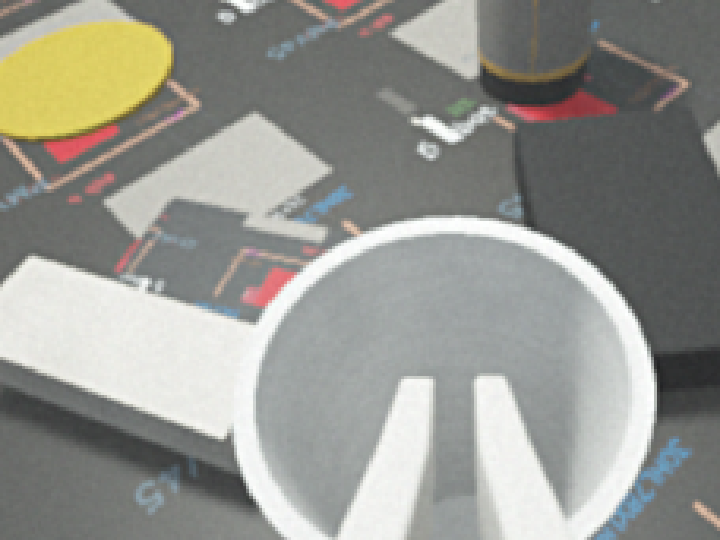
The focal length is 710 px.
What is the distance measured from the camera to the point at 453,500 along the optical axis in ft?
0.669

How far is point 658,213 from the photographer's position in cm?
23.0

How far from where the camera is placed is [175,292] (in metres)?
0.275

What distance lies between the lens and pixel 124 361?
0.735ft

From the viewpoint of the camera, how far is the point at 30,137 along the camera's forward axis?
0.344 metres

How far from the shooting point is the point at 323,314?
13.4 centimetres

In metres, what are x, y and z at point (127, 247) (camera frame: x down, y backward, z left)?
(-0.009, -0.295, 0.090)

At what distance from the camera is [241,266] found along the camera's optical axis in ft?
0.911

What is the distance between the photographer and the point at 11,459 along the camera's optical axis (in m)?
0.243
